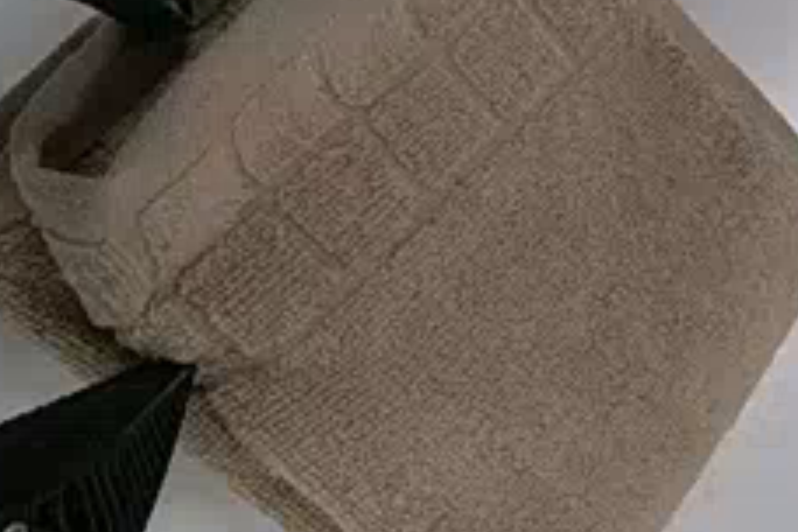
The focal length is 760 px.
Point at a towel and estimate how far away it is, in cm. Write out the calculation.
Location: (435, 201)
Edge pixels: (194, 450), (683, 16)
Size in pixels = sqrt((683 - 194)^2 + (450 - 16)^2) = 654 px
True size: about 18.2 cm
Depth = focal length * true size / size in pixels = 760 * 18.2 / 654 = 21.1 cm
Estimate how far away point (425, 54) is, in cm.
20.0
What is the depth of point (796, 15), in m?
0.309
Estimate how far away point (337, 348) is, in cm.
18.5
